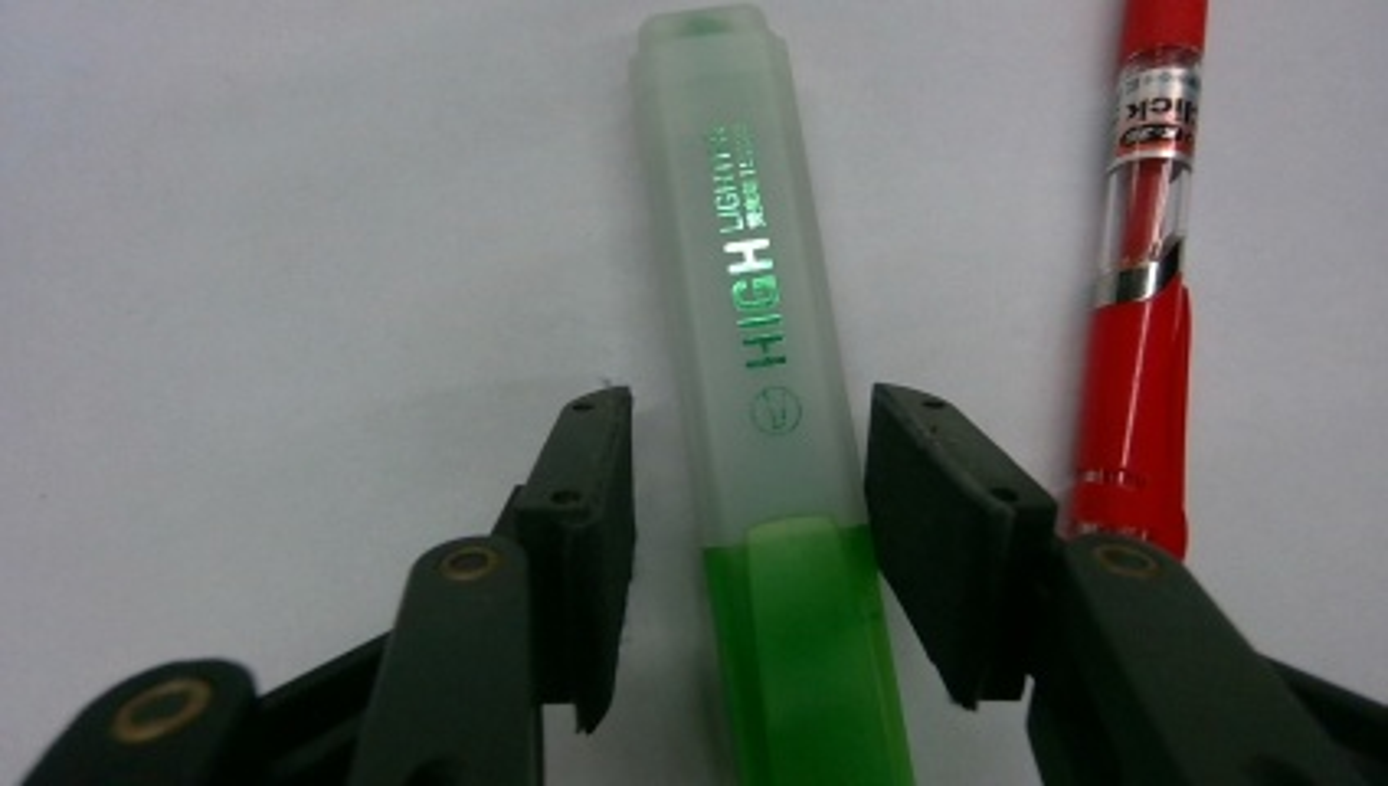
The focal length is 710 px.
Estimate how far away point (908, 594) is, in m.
0.083
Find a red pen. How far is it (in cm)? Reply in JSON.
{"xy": [1131, 450], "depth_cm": 10.4}
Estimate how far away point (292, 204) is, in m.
0.117
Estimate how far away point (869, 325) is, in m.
0.115
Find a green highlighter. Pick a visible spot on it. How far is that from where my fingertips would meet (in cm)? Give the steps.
Where the fingertips would meet: at (754, 440), depth ≈ 11.4 cm
Green highlighter: at (764, 401), depth ≈ 10.2 cm
Forward = object depth − fingertip depth = 10.2 − 11.4 = -1.2 cm
Right of the fingertips ≈ 0.1 cm
Down from the fingertips ≈ -0.6 cm
Straight-line distance = √(forward² + right² + down²) = √((-1.2)² + 0.1² + (-0.6)²) = 1.3 cm
